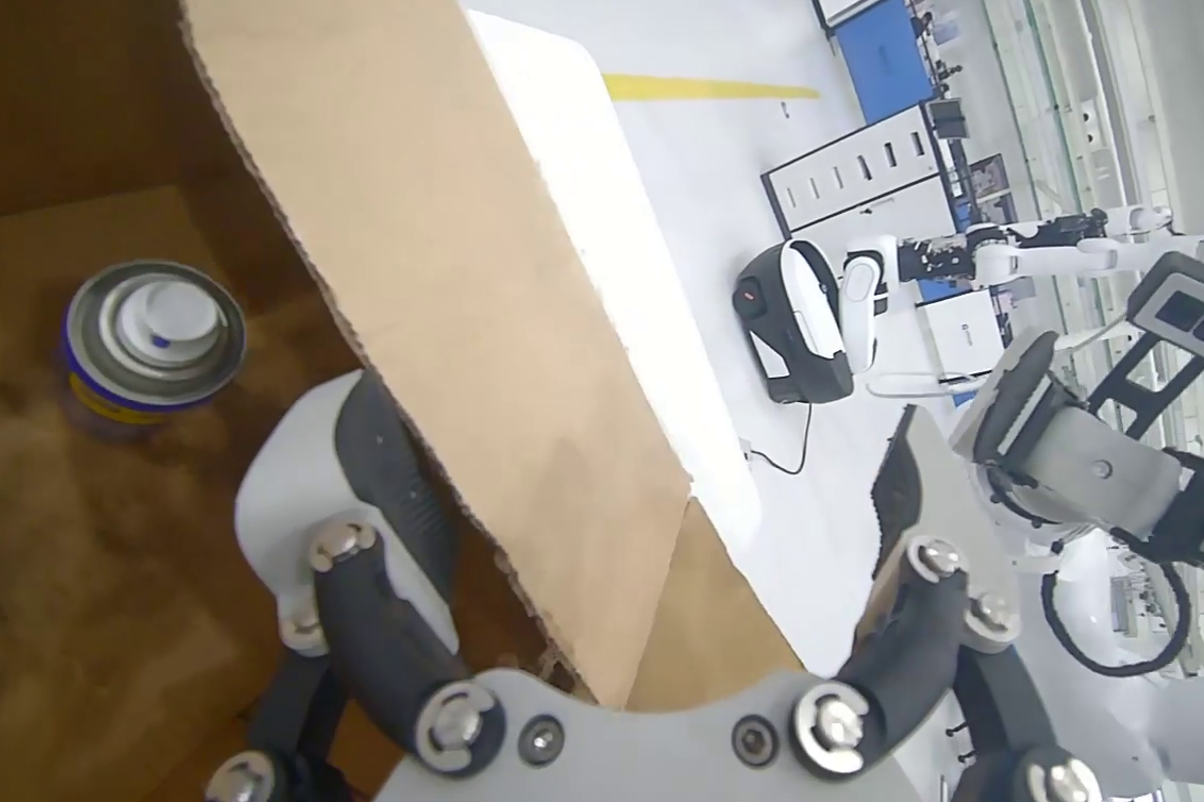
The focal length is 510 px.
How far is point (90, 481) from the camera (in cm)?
18.1
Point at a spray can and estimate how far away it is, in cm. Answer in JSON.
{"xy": [154, 344], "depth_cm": 13.5}
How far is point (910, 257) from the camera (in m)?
1.997
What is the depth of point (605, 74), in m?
1.787
